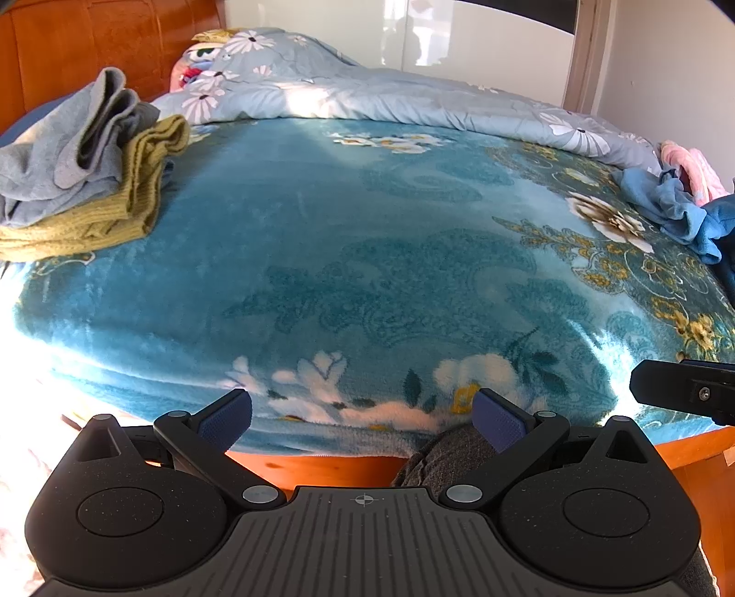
**Quick one: depth of the folded olive knit at pixel x=115, y=215? (Unit: centimeters)**
25.8 cm

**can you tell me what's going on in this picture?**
a two-fingered gripper is facing a bed with a flowery blanket, a bunched-up duvet at the far end and some clothes on either side.

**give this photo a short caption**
gripper at the foot of a sunlit bed

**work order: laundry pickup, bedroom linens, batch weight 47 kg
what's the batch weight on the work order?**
47 kg

**What distance separates the pale blue flowered duvet at pixel x=367, y=96 from the teal floral blanket at pixel x=367, y=256? (Unit: centimeters)**
58.8 cm

**What's the distance from my viewpoint to the spot at x=132, y=98? (Unit: centimeters)**
25.0 cm

**I want to know how far the pale blue flowered duvet at pixel x=367, y=96 is from the camera. (Unit: centimeters)**
66.9 cm

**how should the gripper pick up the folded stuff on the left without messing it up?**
slide one jaw under the bottom layer and lift slowly, keeping it level so the folds stay put.

